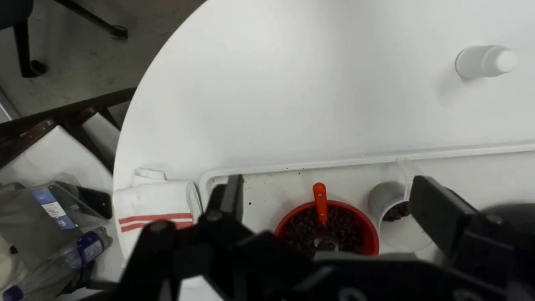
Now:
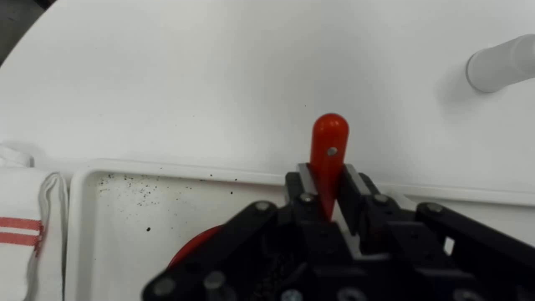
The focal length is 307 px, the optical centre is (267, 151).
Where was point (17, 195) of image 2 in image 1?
[172, 200]
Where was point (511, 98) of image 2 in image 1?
[489, 79]
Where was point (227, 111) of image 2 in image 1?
[286, 121]
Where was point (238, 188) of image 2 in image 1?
[303, 170]
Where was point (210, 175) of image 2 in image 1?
[286, 168]
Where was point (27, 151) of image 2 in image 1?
[159, 168]
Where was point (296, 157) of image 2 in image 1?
[341, 145]
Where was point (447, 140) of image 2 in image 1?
[442, 116]
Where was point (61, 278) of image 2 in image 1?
hidden
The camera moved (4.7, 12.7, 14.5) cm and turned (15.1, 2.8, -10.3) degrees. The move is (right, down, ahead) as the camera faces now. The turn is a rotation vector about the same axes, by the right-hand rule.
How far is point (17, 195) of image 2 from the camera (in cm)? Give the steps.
Same point in image 1: (172, 200)
Lens distortion: small
With the camera's turn undone = (172, 200) rotated by (-15.1, -2.8, 10.3) degrees = (132, 268)
Parallax in x = 132 - 17 = 115 px
Pixels from centre = 132 - 267 = -135 px
Depth = (focal length × move right - pixels from centre × move ahead) / parallax = (307 × 4.7 - (-135) × 14.5) / 115 = (1442.9 - (-1957.5)) / 115 = 3400.4 / 115 = 29.6 cm
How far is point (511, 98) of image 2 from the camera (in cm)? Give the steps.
Same point in image 1: (489, 79)
Lens distortion: small
With the camera's turn undone = (489, 79) rotated by (-15.1, -2.8, 10.3) degrees = (467, 199)
Parallax in y = 199 - 98 = 101 px
Pixels from centre = 199 - 151 = 48 px
Depth = (focal length × move down - pixels from centre × move ahead) / parallax = (307 × 12.7 - 48 × 14.5) / 101 = (3898.9 - 696) / 101 = 3202.9 / 101 = 31.7 cm
